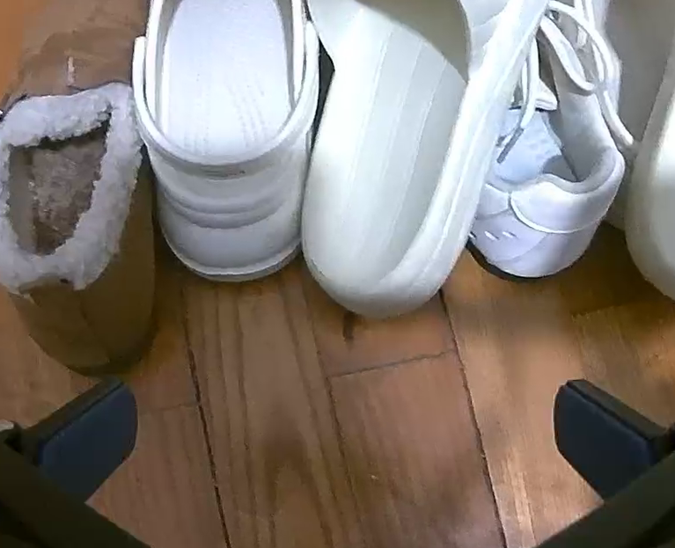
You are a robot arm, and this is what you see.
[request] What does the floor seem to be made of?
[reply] Wood.
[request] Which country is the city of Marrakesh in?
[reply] Morocco.
[request] Along the viewing direction, how far away is the white clog @ (229, 78), in centimetres? Digits only.
[reply] 28
[request] Estimate how far the white clog @ (229, 78) lies from the spot at (509, 161) in the physical scene. [centimetres] Digits only.
[reply] 14
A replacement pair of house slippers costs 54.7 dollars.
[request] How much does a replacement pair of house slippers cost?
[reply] A replacement pair costs 54.7 dollars.
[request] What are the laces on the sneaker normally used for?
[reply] Tightening and fastening the shoe.
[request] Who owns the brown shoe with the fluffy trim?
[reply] The photo can't tell me that.
[request] closer to camera: the spot at (314, 8) or the spot at (379, 336)?
[reply] spot at (314, 8)
